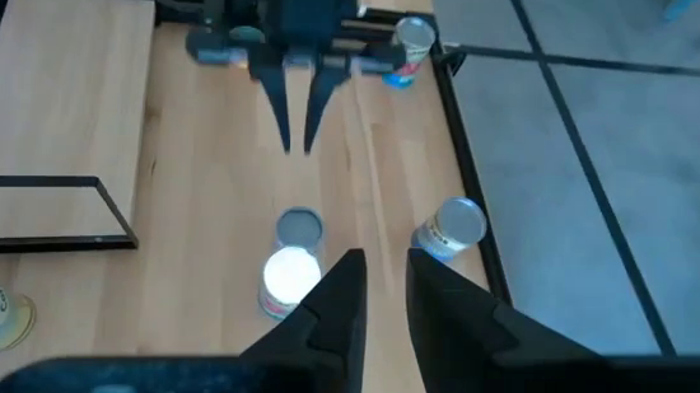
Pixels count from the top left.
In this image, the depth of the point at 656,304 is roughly 174 centimetres.
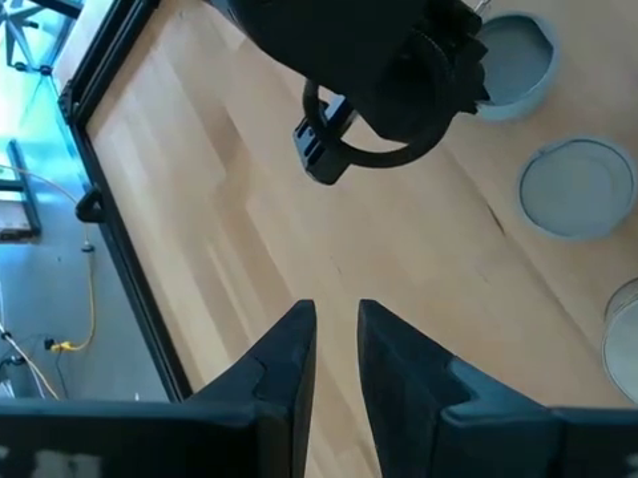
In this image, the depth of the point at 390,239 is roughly 45 centimetres.
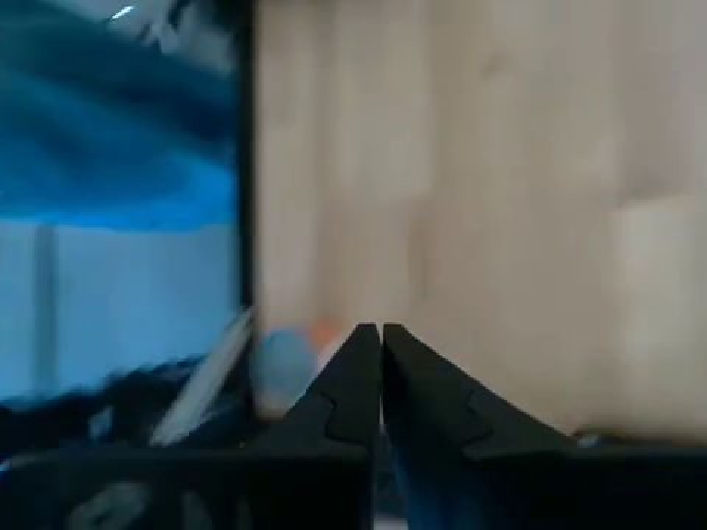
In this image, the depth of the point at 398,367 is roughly 9 centimetres.
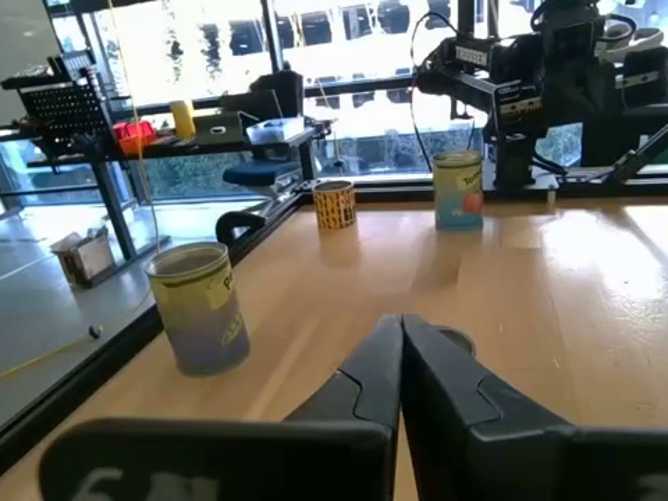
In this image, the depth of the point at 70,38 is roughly 345 centimetres.
